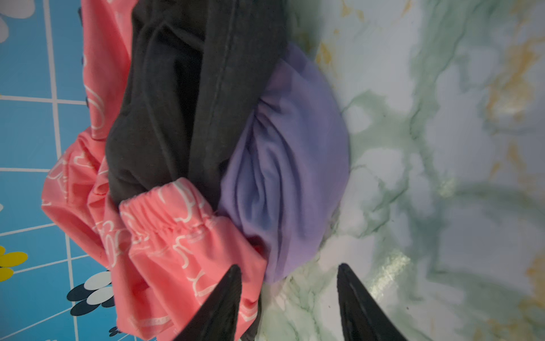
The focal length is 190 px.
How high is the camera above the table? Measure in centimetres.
~11.7 cm
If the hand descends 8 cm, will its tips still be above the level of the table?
no
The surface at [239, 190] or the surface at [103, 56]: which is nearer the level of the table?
the surface at [239, 190]
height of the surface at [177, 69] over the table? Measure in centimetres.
~7.1 cm
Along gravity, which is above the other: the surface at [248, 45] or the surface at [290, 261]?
the surface at [248, 45]
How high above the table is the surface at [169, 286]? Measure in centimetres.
~7.9 cm
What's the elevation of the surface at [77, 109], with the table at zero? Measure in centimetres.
~11.5 cm
